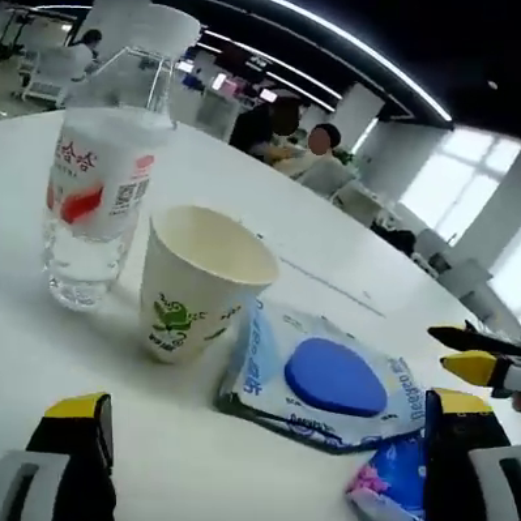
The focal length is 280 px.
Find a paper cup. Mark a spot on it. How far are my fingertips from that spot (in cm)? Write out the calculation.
Where the fingertips would meet: pixel (254, 386), depth ≈ 12.4 cm
Paper cup: pixel (193, 284), depth ≈ 12.2 cm
Forward = object depth - fingertip depth = 12.2 - 12.4 = -0.2 cm
Right of the fingertips ≈ -2.7 cm
Down from the fingertips ≈ -4.8 cm
Total distance = sqrt(forward^2 + right^2 + down^2) = sqrt((-0.2)^2 + (-2.7)^2 + (-4.8)^2) = 5.5 cm
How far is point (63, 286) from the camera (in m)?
0.141
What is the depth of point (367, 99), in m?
4.477
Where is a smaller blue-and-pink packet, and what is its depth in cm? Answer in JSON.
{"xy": [396, 492], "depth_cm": 13.3}
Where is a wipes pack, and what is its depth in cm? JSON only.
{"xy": [324, 381], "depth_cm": 20.5}
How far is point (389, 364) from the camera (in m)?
0.274
